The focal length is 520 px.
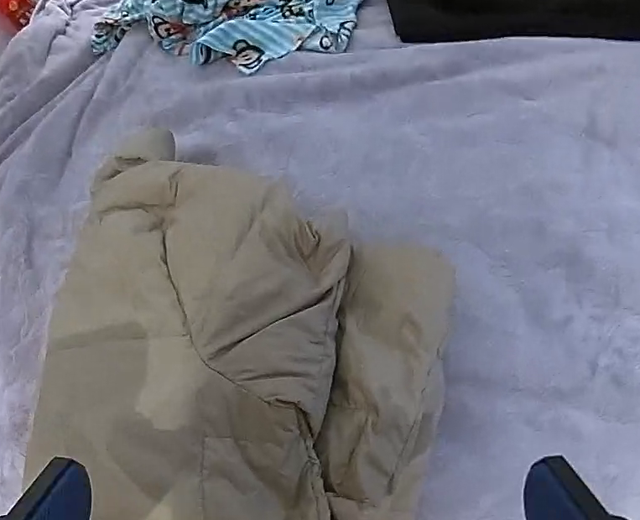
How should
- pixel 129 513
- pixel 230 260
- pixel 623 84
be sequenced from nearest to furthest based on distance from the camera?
pixel 129 513 < pixel 230 260 < pixel 623 84

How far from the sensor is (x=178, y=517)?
26.8 centimetres

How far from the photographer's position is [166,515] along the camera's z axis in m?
0.269

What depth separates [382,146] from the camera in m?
0.539

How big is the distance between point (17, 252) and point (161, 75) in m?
0.350

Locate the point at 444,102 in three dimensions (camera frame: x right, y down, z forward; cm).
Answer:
(14.2, -18.3, 56.2)

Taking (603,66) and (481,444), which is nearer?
(481,444)

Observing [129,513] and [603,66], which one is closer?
[129,513]

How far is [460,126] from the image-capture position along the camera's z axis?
0.541m

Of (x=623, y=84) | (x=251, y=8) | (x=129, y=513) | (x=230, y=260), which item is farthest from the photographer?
(x=251, y=8)

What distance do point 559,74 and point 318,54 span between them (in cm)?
31.3

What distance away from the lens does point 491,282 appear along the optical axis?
1.376ft

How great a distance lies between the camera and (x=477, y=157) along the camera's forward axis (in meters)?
0.509

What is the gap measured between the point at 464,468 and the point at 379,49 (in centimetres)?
52.7

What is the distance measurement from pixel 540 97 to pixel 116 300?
504 mm

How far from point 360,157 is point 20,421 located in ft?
1.427

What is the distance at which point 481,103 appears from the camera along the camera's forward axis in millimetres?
554

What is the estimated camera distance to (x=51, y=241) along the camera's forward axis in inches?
21.71

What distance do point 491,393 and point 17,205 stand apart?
59.9 cm

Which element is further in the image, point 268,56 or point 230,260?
point 268,56

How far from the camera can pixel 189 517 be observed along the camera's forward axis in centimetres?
26.8

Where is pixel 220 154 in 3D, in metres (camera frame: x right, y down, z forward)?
(-0.114, -0.122, 0.574)

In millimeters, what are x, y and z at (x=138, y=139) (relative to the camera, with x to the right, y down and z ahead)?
(-177, -122, 477)
